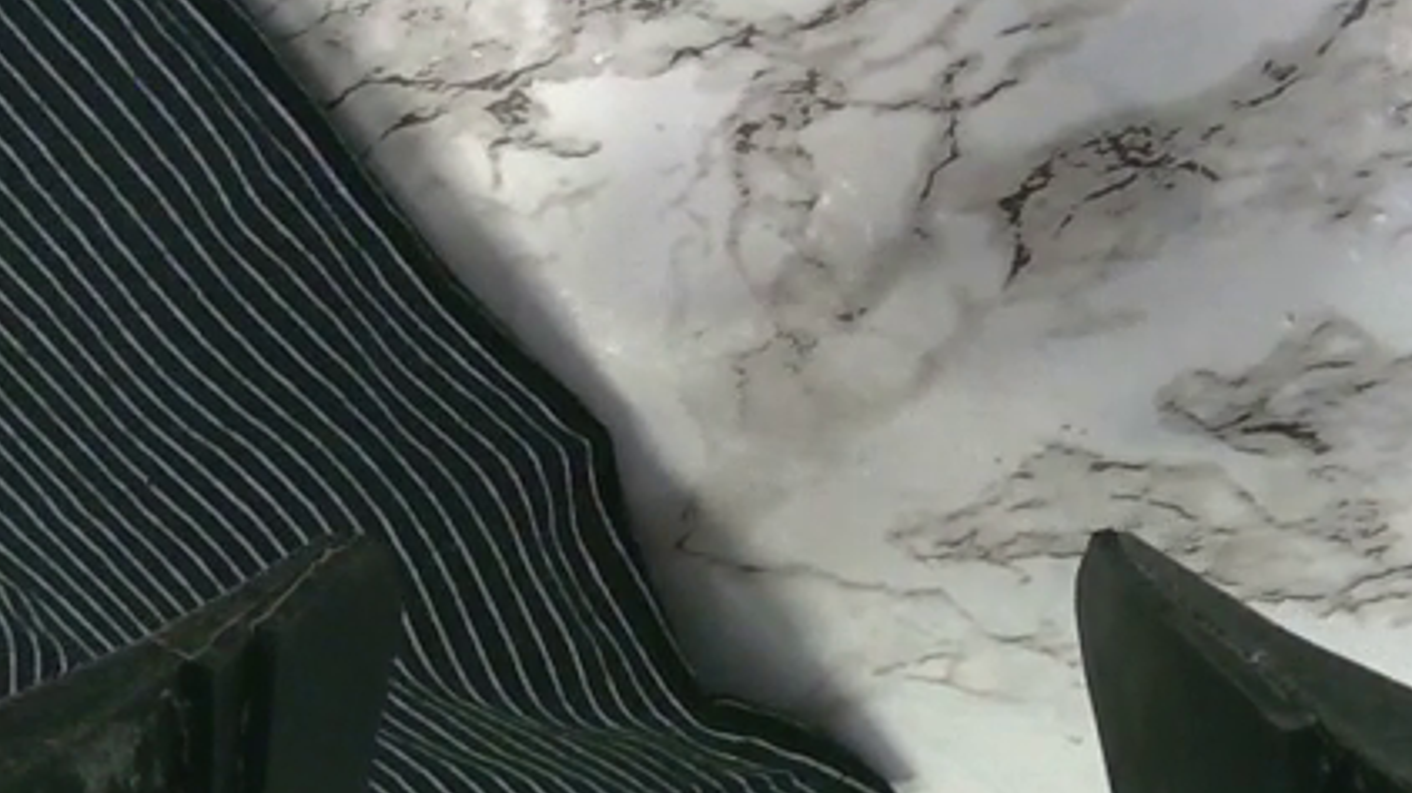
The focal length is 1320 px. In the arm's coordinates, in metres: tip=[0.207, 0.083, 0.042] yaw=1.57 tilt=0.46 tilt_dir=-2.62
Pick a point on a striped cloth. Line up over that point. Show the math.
Striped cloth: at (81, 336)
Where the gripper would land: (800, 433)
Offset right in the image ≈ -0.104 m
Offset up in the image ≈ 0.009 m
Image right, in the arm's axes = (cos(yaw), sin(yaw)) = (cos(1.57), sin(1.57)) = (0.001, 1.000)
Image up, in the arm's axes = (-sin(yaw), cos(yaw)) = (-1.000, 0.001)
Move = offset right × image right + offset up × image up = -0.104 × (0.001, 1.000) + 0.009 × (-1.000, 0.001) = (-0.009, -0.104) m
Target = tip + move = (0.207, 0.083) + (-0.009, -0.104) = (0.198, -0.021) m
Distance to move = √((-0.009)² + (-0.104)²) = 0.104 m
Lined up before the move (within 0.02 m)? 0.104 ≥ 0.02, so no
